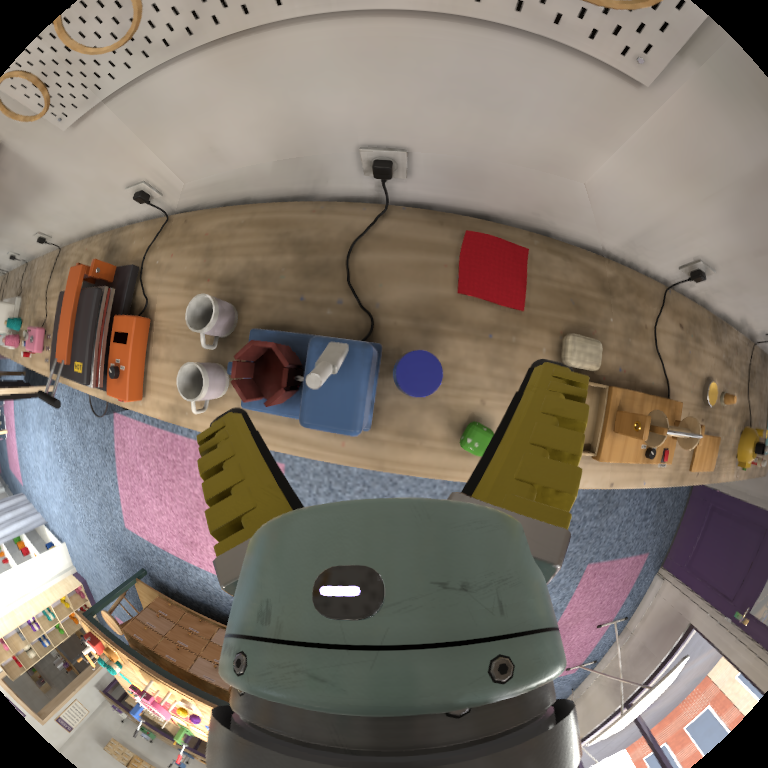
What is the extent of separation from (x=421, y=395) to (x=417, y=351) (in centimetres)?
5.7

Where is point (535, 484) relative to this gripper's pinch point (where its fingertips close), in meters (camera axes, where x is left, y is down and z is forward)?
(-0.033, 0.010, -0.060)

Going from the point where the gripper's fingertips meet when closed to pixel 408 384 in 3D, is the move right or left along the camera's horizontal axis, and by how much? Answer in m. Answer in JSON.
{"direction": "right", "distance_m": 0.030}

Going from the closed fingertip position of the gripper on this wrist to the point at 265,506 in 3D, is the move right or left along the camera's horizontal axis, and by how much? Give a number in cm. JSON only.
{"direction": "left", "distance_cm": 3.2}

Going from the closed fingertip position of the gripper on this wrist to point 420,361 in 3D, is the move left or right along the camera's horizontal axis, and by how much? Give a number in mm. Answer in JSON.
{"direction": "right", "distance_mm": 45}

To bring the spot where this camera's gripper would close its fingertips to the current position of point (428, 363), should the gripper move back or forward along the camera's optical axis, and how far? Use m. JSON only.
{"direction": "forward", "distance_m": 0.259}

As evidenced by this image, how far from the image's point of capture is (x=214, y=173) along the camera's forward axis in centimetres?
46.2

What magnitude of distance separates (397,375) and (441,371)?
0.187 feet

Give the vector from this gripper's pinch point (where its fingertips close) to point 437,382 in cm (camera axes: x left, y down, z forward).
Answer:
(-6.7, -1.5, 25.9)

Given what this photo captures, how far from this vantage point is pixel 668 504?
4.428 ft

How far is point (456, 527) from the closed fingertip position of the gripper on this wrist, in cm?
7.8

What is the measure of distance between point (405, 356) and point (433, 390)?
0.057 metres

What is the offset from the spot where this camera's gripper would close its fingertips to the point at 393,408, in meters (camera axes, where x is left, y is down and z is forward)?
(-0.017, 0.036, 0.465)

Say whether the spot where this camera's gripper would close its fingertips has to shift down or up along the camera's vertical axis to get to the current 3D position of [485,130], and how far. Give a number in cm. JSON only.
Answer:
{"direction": "up", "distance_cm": 39.5}

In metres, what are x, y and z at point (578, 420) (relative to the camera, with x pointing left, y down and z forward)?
(-0.055, 0.010, 0.070)

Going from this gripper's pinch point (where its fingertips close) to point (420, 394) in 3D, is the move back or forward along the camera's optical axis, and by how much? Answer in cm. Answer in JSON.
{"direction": "forward", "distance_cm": 26.0}

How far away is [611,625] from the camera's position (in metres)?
1.396

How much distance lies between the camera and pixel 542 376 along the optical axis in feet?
0.300

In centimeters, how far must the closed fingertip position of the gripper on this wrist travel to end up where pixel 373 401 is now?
44.1

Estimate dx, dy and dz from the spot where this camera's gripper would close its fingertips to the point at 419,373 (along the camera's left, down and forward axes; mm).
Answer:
(-44, -26, 260)
